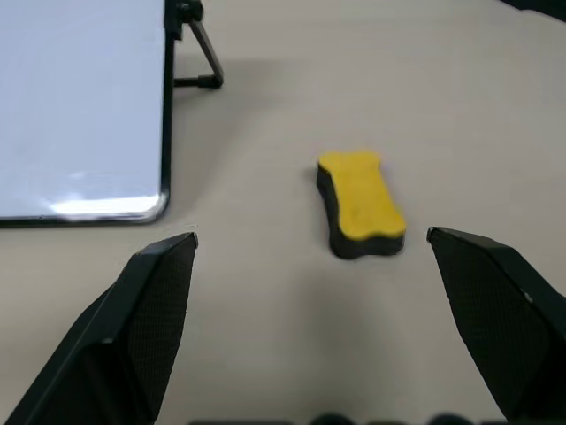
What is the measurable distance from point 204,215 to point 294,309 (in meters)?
0.076

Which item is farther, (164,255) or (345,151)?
(345,151)

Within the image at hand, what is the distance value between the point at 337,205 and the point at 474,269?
104mm

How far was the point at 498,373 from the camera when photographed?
72 millimetres

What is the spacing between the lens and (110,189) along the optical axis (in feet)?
0.606

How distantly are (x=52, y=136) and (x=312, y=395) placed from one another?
0.185 meters

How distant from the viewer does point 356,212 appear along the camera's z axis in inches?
6.98

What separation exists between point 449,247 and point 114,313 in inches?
3.20

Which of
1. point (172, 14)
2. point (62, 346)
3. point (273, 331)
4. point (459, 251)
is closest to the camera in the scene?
point (62, 346)

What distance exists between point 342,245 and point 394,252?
0.029 metres

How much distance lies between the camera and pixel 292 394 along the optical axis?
13.4cm

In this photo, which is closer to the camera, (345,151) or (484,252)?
(484,252)

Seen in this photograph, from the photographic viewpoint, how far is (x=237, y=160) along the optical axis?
0.762 feet

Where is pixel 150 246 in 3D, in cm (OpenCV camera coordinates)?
(-3.1, 0.8, 8.5)

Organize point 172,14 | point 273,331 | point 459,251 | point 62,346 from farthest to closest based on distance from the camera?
point 172,14, point 273,331, point 459,251, point 62,346

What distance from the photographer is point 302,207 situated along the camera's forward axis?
8.04 inches

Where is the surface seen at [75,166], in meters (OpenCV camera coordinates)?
(-0.110, -0.025, 0.186)

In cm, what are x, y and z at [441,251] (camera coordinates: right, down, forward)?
(4.6, 1.1, 9.7)

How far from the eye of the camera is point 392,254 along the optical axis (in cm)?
18.0

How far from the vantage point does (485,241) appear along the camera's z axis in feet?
0.267

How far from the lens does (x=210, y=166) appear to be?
8.98 inches

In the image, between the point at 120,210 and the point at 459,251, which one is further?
the point at 120,210

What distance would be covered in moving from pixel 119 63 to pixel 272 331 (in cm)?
16.9
